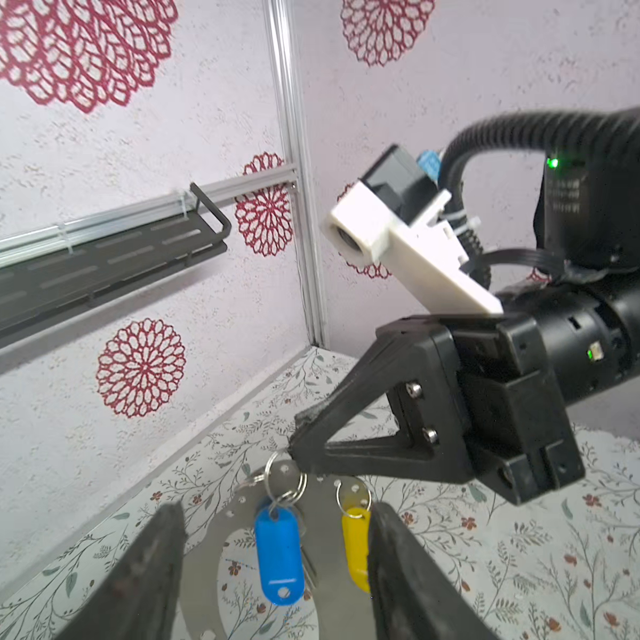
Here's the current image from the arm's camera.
Prompt: if the yellow oblong plastic tag located at <355, 525> stays where it is, does the gripper have to go left to line up with it? Answer in JSON.
Response: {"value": false}

Prompt: If the blue tag located at <277, 532> had to go to where the yellow oblong plastic tag located at <355, 525> is, what would the move be in the camera's left/right, up/down and forward/back directions? (Unit: centimetres) Use signs: + is right and up and forward. Answer in JSON.
Response: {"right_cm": 3.8, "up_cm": 0.2, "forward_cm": 0.2}

